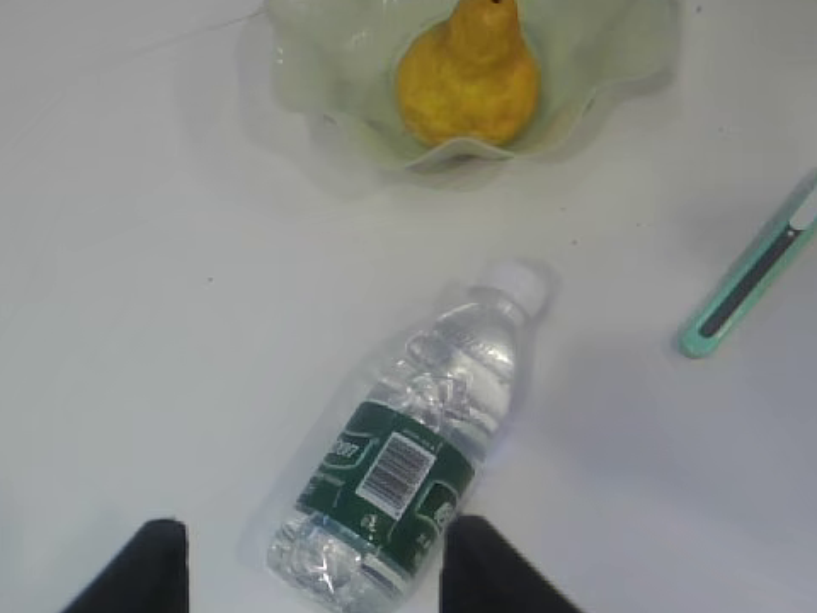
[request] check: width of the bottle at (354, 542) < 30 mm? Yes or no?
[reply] no
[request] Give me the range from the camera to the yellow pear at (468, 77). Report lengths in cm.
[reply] 42 cm
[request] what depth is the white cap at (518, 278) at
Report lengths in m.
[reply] 0.39 m
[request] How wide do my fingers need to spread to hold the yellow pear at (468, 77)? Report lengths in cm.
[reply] 7 cm
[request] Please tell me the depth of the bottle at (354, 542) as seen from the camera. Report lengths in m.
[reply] 0.34 m
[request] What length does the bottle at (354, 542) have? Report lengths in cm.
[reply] 18 cm
